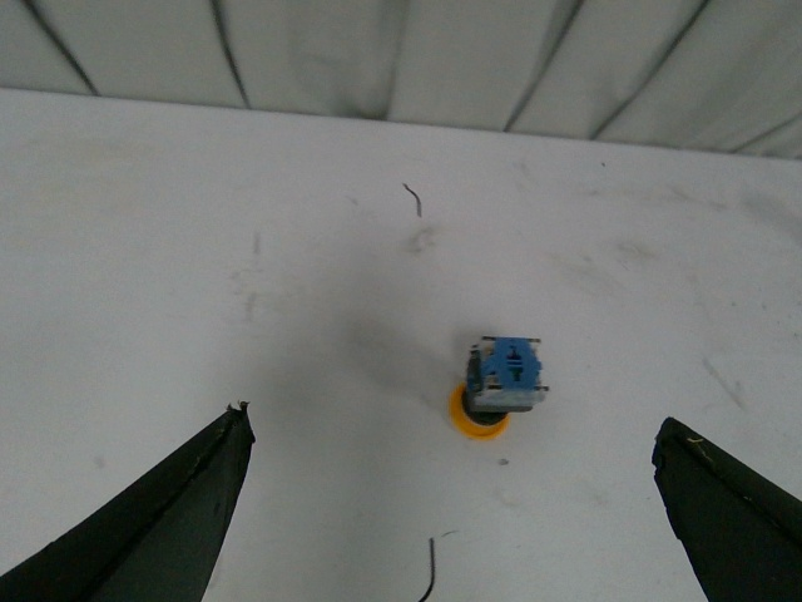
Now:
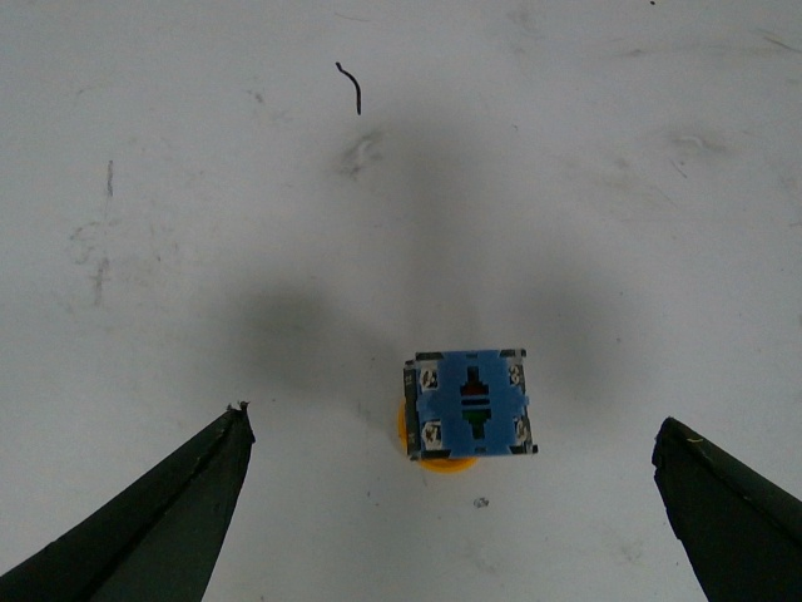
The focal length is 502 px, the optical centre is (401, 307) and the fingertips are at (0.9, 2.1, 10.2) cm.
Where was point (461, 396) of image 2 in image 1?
[507, 359]
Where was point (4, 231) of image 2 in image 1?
[187, 271]
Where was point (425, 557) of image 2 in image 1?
[467, 494]
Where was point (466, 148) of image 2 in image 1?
[489, 242]
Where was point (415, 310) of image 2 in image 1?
[458, 338]
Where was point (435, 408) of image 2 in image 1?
[493, 364]
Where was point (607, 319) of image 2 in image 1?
[581, 352]
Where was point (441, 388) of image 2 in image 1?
[496, 355]
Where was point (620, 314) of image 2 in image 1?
[590, 350]
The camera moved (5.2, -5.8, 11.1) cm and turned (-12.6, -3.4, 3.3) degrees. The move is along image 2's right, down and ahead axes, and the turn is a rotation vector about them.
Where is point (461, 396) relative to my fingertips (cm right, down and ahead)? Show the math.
Match in image 1: (507, 359)
Lens distortion: small
Without the rotation = (507, 359) rotated by (12.6, 3.4, -3.3) degrees = (539, 241)
Shift in y = 241 − 396 = -155 px
Pixels from centre = 241 − 307 = -66 px
Depth = (focal length × move down − pixels from centre × move ahead) ÷ shift = (502 × (-5.8) − (-66) × 11.1) ÷ (-155) = (-2911.6 − (-732.6)) ÷ (-155) = -2179 ÷ (-155) = 14.1 cm
Right of the camera = (x − centre x) × depth ÷ focal length = (461 − 401) × 14.1 ÷ 502 = 1.7 cm
Down from the camera = (y − centre y) × depth ÷ focal length = (396 − 307) × 14.1 ÷ 502 = 2.5 cm
From the fingertips = (right, down, depth) − fingertips = (1.7, 2.5, 14.1) − (0.9, 2.1, 10.2) = (0.8, 0.4, 3.9) cm
Is that point where the fingertips would close? no
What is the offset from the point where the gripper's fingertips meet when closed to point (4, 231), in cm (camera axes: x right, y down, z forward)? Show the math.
Match in image 1: (187, 271)
Lens distortion: small
Without the rotation = (187, 271) rotated by (12.6, 3.4, -3.3) degrees = (209, 171)
Shift in x = 209 − 4 = 205 px
Pixels from centre = 209 − 401 = -192 px
Depth = (focal length × move right − pixels from centre × move ahead) ÷ shift = (502 × 5.2 − (-192) × 11.1) ÷ 205 = (2610.4 − (-2131.2)) ÷ 205 = 4741.6 ÷ 205 = 23.1 cm
Right of the camera ≈ -18.5 cm
Down from the camera ≈ -3.6 cm
From the fingertips = (right, down, depth) − fingertips = (-18.5, -3.6, 23.1) − (0.9, 2.1, 10.2) = (-19.4, -5.7, 12.9) cm
Is that point where the fingertips would close? no
